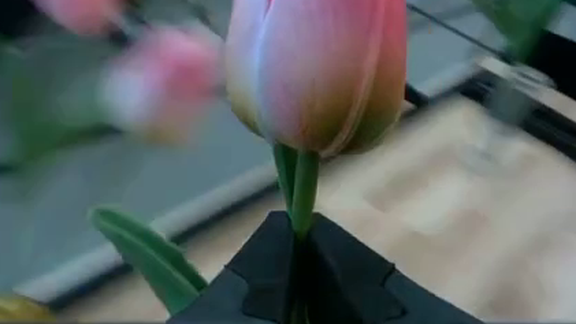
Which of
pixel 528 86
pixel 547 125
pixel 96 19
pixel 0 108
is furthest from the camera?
pixel 0 108

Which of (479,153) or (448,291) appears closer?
(448,291)

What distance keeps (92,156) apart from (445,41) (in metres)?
2.231

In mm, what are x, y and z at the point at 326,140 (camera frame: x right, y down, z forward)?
(7, -4, 85)

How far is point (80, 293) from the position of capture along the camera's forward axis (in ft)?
1.244

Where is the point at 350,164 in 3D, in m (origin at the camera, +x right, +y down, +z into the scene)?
(0.080, 0.003, 0.583)

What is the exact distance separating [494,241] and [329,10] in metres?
0.530

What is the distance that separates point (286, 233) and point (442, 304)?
35mm

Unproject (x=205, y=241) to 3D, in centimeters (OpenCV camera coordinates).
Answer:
(-8.5, 8.2, 45.3)

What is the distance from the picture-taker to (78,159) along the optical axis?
1595 millimetres

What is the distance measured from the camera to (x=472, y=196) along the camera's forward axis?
585 mm

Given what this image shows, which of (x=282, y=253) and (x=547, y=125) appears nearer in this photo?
(x=282, y=253)

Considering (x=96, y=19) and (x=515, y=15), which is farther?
(x=515, y=15)

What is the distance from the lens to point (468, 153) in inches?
25.54

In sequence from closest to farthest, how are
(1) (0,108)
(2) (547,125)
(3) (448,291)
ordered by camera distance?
(3) (448,291) → (2) (547,125) → (1) (0,108)

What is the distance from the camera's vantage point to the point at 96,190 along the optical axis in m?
1.509

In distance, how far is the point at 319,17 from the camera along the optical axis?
77mm

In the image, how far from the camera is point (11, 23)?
6.410ft

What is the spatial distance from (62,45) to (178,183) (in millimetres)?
1060

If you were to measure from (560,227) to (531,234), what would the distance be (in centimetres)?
4.9

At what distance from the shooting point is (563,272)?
0.521 m

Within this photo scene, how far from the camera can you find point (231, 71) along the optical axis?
0.090 meters

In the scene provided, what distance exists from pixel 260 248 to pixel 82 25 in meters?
0.151
